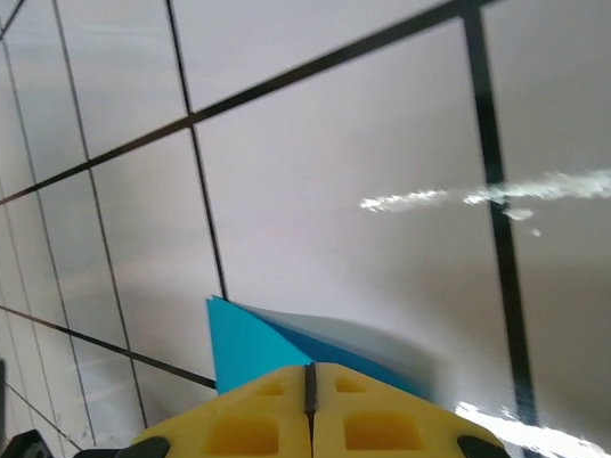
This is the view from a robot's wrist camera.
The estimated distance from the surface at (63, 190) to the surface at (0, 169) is 5.7 in.
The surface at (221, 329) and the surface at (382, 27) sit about 4.5 in from each other.
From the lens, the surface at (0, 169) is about 14.0 in away.
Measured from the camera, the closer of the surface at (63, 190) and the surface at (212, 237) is the surface at (212, 237).
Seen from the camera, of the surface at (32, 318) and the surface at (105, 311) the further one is the surface at (32, 318).
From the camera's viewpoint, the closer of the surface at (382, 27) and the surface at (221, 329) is the surface at (382, 27).
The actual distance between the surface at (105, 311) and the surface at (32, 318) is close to 7.0 in.
